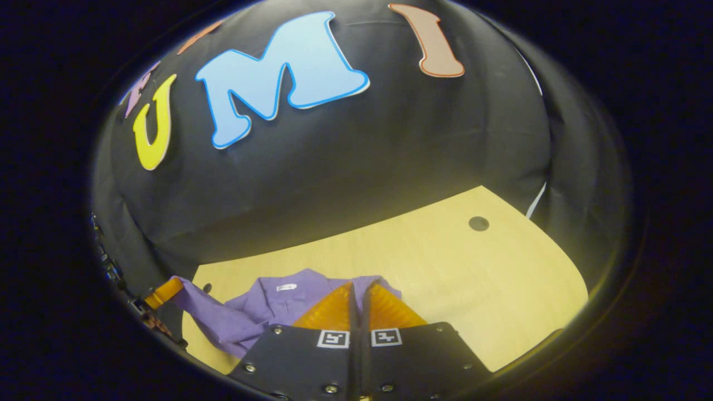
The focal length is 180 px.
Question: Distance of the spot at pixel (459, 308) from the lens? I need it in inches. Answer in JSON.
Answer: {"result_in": 8.9}

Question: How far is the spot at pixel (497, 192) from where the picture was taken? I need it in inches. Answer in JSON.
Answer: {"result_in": 18.5}

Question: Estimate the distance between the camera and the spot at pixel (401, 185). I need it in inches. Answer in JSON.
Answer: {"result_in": 16.9}

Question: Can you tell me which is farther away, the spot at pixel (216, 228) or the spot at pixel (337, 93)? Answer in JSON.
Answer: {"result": "spot at pixel (216, 228)"}

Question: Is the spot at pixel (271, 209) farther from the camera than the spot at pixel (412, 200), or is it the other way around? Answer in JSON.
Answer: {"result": "spot at pixel (412, 200)"}

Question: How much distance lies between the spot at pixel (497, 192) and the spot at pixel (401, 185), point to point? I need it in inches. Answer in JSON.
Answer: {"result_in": 14.5}

